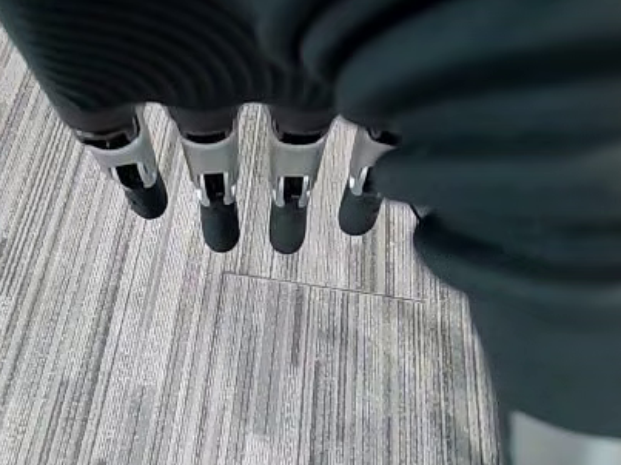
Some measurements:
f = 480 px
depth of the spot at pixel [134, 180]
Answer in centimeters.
Looks like 15.3 centimeters.

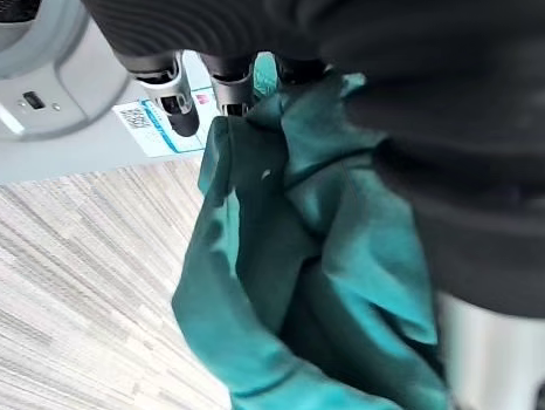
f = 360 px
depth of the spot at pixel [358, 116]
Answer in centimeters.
Looks like 7.0 centimeters.

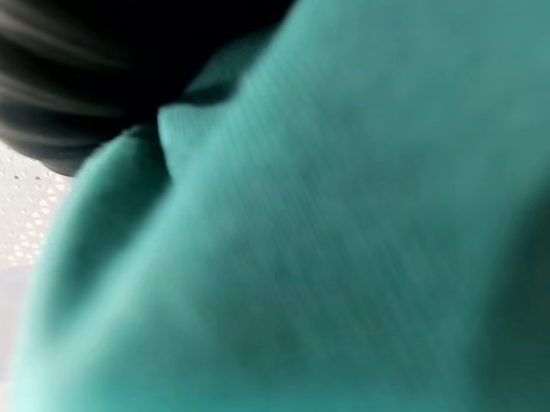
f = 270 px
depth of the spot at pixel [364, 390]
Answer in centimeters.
Looks like 6.9 centimeters.

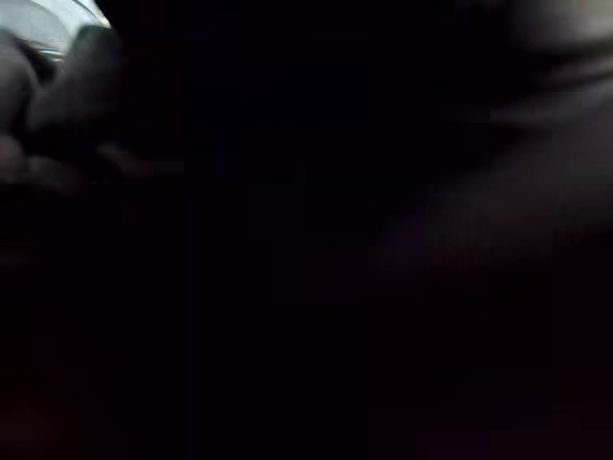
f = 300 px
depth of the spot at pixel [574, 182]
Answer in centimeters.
Looks like 9.1 centimeters.

